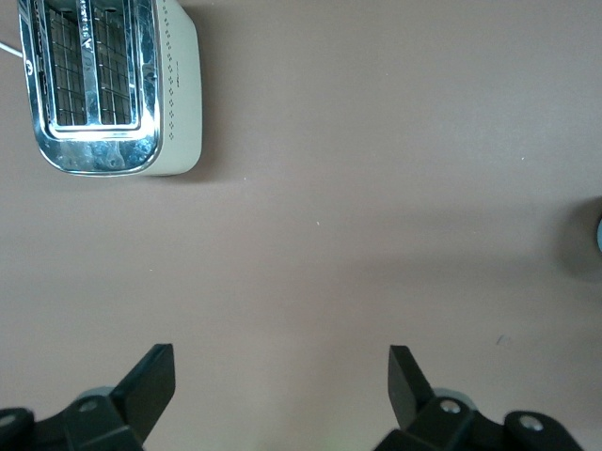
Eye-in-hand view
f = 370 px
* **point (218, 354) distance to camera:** 0.641 m.
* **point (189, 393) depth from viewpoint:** 0.653 m.
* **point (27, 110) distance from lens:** 0.584 m.
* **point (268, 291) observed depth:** 0.622 m.
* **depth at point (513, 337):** 0.623 m.
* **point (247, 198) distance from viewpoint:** 0.599 m.
